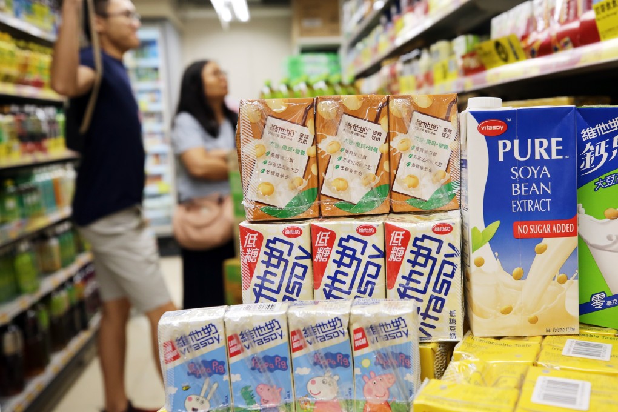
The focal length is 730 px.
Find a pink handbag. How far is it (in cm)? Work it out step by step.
Position in the image: (204, 222)
Endpoints: (174, 234), (232, 211)
Size in pixels = sqrt((232 - 174)^2 + (234 - 211)^2) = 62 px
Physical size: about 26.9 cm
Depth = focal length * physical size / size in pixels = 730 * 26.9 / 62 = 316.7 cm
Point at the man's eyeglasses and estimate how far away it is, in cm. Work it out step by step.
Position in the image: (123, 13)
Endpoints: (98, 13), (141, 16)
Size in pixels = sqrt((141 - 98)^2 + (16 - 13)^2) = 43 px
Physical size: about 17.0 cm
Depth = focal length * physical size / size in pixels = 730 * 17.0 / 43 = 288.6 cm
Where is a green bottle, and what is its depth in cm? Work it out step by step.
Position in the image: (26, 268)
Endpoints: (23, 241), (29, 292)
Size in pixels = sqrt((29 - 23)^2 + (292 - 241)^2) = 51 px
Physical size: about 22.8 cm
Depth = focal length * physical size / size in pixels = 730 * 22.8 / 51 = 326.4 cm
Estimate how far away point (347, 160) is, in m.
1.85
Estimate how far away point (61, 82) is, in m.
2.68
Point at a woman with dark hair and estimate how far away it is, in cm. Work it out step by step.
Position in the image: (203, 171)
Endpoints: (203, 60), (203, 306)
Size in pixels = 306 - 60 = 246 px
Physical size: about 109.0 cm
Depth = focal length * physical size / size in pixels = 730 * 109.0 / 246 = 323.5 cm
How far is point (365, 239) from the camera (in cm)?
180.3
